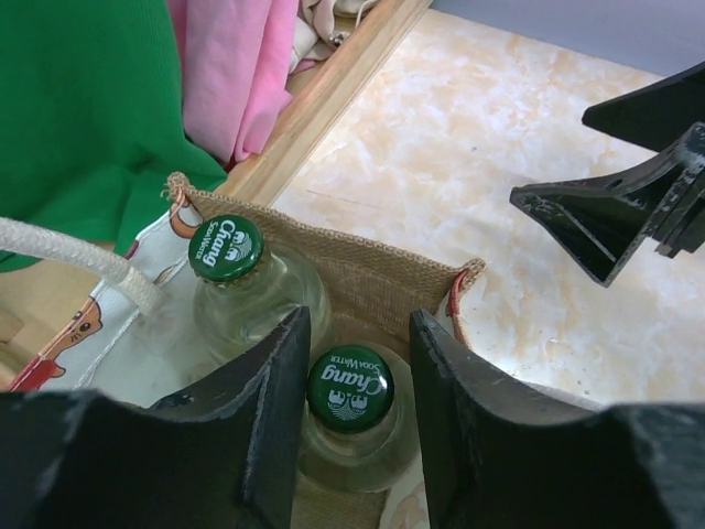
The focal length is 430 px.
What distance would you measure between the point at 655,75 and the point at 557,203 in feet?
0.98

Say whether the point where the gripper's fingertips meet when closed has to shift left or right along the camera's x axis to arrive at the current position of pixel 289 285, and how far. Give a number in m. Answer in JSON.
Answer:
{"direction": "left", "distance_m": 0.030}

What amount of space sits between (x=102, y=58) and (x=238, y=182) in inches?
4.39

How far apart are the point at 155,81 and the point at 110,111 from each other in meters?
0.06

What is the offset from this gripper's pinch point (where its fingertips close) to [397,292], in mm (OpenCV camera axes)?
(16, -7, 42)

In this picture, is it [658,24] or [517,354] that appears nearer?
[517,354]

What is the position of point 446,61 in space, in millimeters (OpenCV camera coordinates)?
(90, -206, 433)

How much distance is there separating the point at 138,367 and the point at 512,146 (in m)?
0.34

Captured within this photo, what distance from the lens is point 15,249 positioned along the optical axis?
0.13 meters

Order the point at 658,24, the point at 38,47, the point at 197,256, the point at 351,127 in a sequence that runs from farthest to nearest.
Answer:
the point at 658,24 > the point at 351,127 > the point at 38,47 > the point at 197,256

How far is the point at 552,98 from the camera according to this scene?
0.41 meters

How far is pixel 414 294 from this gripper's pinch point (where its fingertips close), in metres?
0.04

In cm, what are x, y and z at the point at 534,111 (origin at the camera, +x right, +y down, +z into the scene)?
(16.6, -14.4, 40.1)

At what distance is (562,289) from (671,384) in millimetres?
93

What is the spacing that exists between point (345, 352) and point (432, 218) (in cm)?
23.6

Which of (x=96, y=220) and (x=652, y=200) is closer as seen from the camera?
(x=652, y=200)

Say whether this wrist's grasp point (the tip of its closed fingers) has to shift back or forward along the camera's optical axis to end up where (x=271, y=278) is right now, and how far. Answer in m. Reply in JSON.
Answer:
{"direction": "forward", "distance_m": 0.023}

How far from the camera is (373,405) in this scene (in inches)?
5.00

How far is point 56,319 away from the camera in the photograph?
31.1 cm

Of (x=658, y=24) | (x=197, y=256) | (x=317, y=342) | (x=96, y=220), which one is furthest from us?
(x=658, y=24)

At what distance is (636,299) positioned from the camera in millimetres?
317

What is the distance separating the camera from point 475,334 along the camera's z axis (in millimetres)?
308

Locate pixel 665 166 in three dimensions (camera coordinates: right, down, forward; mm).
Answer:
(128, -41, 176)

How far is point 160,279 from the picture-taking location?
18.9cm

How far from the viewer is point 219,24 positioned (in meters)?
0.24

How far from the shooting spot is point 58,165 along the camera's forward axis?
0.978ft

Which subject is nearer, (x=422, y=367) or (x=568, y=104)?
(x=422, y=367)
